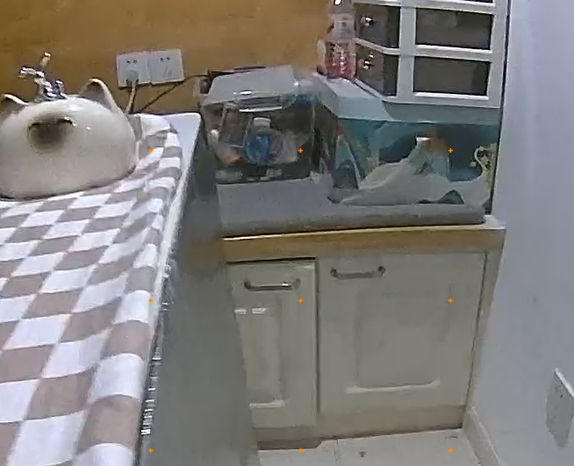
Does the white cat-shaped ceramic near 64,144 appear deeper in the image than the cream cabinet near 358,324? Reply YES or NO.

NO

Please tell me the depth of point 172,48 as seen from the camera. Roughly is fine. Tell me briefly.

Depth: 1.7 m.

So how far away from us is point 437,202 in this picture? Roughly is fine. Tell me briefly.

1.3 m, roughly.

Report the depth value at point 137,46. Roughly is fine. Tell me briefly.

1.7 m.

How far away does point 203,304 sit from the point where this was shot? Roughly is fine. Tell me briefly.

Approximately 0.7 m.

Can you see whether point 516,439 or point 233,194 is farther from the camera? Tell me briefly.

Point 233,194 lies farther out.

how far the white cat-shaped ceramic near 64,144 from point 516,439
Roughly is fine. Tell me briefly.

Straight line: 1.0 m.

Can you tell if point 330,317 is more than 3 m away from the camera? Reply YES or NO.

NO

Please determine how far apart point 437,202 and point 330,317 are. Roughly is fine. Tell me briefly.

I'd say 0.3 m.

